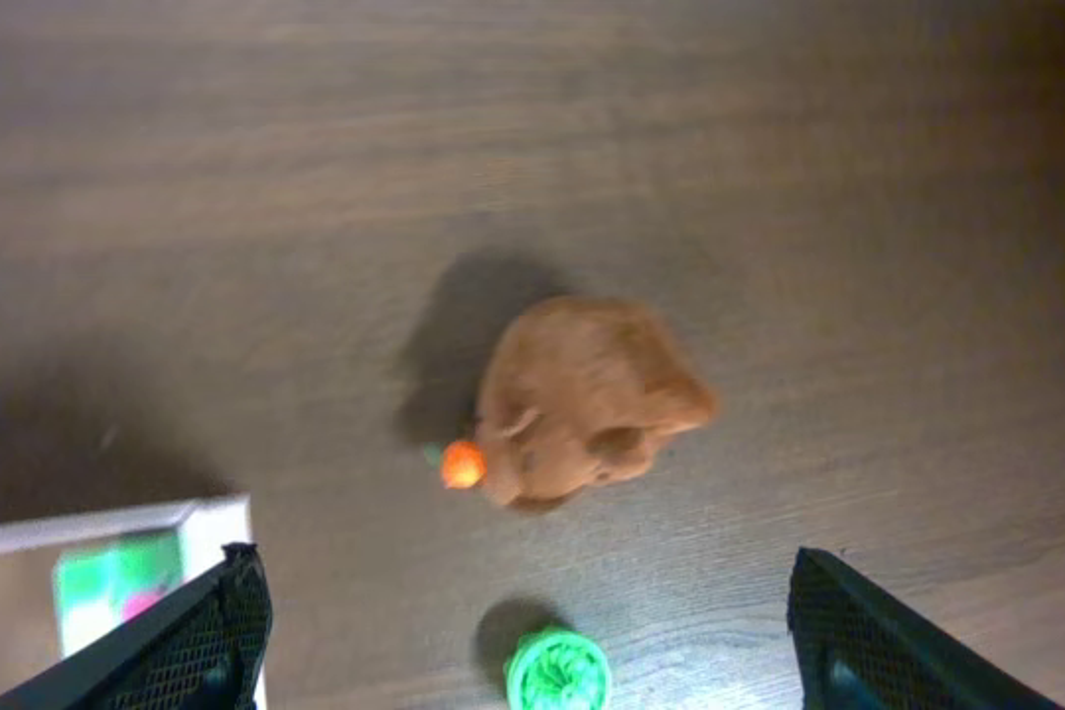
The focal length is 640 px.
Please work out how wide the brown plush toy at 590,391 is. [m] I'd estimate 0.109 m.
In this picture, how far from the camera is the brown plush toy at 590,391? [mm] It's roughly 293 mm from the lens.
